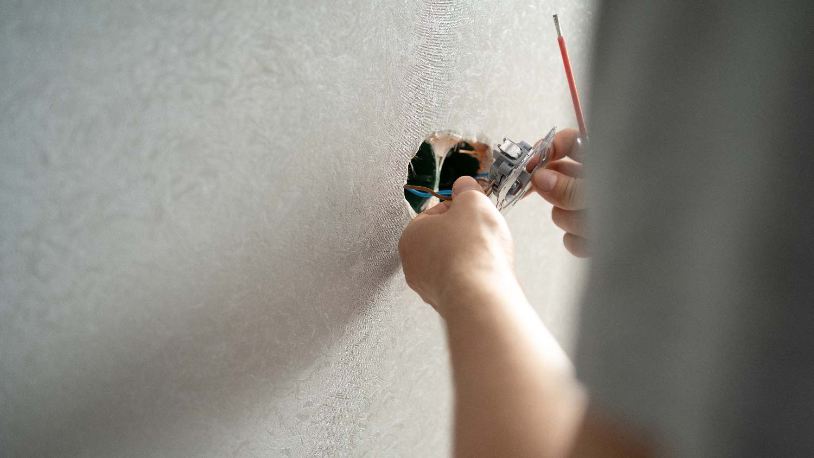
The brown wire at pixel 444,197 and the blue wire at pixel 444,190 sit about 5.6 centimeters from each other.
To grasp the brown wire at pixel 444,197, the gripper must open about 0.3 centimeters.
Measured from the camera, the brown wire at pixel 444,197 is 51.2 centimeters away.
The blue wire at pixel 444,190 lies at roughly 56.7 centimeters from the camera.
